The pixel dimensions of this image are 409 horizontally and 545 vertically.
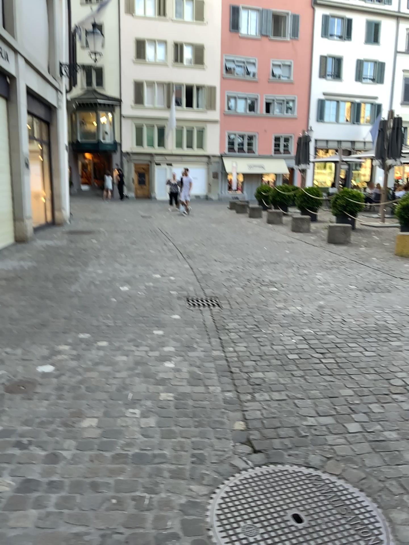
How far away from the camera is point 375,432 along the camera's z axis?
94.0 inches

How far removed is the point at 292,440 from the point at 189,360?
123 centimetres

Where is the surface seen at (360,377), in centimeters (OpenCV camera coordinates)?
(107, 75, 308)

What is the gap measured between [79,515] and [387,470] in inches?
54.1

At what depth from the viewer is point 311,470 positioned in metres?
2.11

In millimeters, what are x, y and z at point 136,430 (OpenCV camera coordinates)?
(-358, 870, 2398)

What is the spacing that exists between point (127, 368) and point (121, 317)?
1205 millimetres

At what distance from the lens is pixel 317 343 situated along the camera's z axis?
3.76m

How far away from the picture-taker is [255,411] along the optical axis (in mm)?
2658

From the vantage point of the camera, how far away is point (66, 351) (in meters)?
3.45

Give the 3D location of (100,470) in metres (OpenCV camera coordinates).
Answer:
(-0.47, 0.93, 2.05)

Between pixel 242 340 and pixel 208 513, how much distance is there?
207 cm

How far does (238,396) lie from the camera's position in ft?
9.32

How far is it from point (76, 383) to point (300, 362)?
1.61m

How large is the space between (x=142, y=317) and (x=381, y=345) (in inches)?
85.4

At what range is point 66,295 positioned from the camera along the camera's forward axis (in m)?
4.89

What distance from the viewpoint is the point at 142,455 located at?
2180 mm

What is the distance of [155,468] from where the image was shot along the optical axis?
209 centimetres
